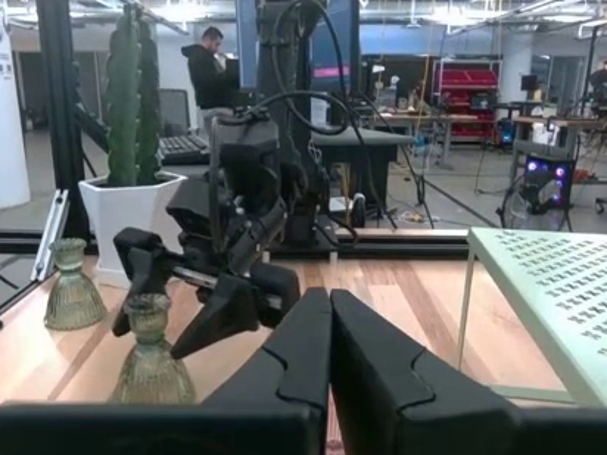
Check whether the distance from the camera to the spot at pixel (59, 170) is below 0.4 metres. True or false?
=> False
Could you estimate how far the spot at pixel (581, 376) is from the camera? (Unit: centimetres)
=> The estimated depth of the spot at pixel (581, 376) from the camera is 19.3 centimetres.
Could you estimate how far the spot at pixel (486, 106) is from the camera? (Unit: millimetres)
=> The spot at pixel (486, 106) is at a depth of 4934 millimetres.
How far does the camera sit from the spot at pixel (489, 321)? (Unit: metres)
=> The camera is separated from the spot at pixel (489, 321) by 0.583 metres.
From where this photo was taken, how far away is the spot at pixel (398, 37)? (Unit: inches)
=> From the viewpoint of this photo, the spot at pixel (398, 37) is 191.5 inches away.
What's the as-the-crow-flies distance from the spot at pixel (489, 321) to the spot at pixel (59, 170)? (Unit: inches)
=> The segment joining the spot at pixel (489, 321) and the spot at pixel (59, 170) has a length of 25.9 inches.
